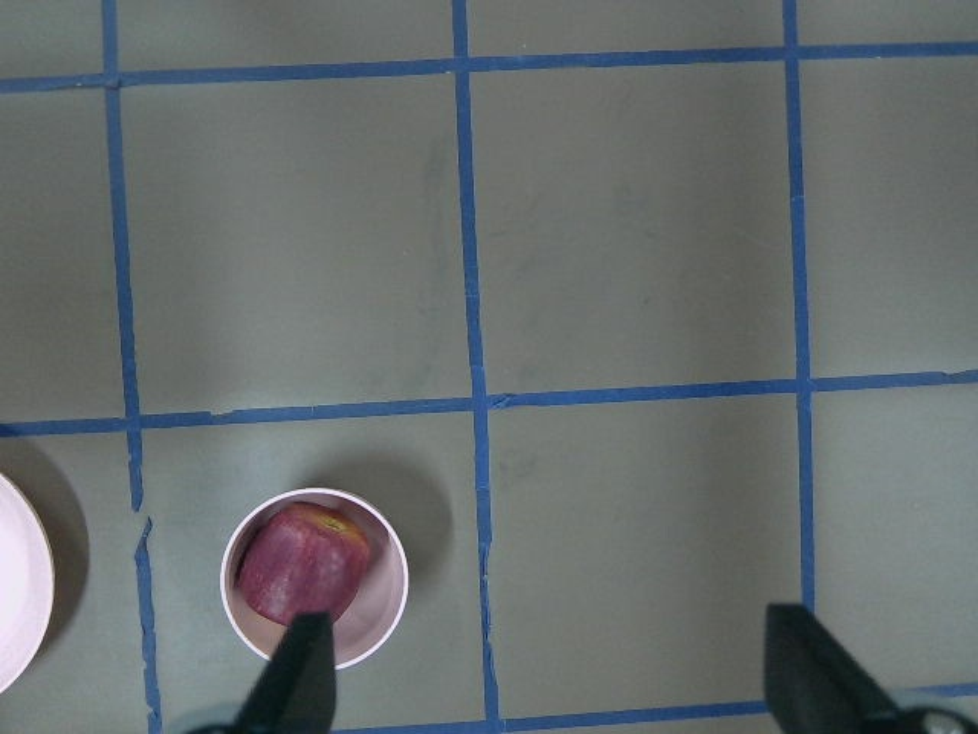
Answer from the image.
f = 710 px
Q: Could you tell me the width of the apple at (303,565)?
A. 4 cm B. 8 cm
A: B.
